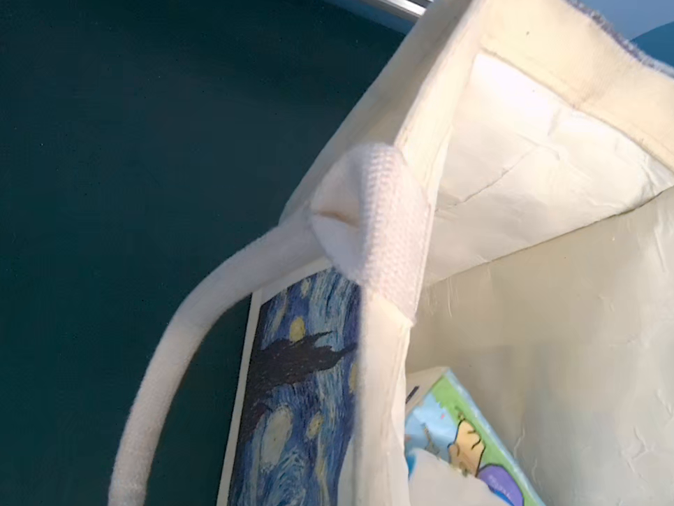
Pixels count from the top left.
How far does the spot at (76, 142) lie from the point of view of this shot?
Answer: 35.8 cm
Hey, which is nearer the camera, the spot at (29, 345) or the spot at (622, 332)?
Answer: the spot at (622, 332)
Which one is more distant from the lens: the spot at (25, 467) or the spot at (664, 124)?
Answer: the spot at (25, 467)
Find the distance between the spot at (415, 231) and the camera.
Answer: 11.8 cm
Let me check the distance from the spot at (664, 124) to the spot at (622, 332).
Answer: 11.1 cm
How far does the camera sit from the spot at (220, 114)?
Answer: 40.3 cm
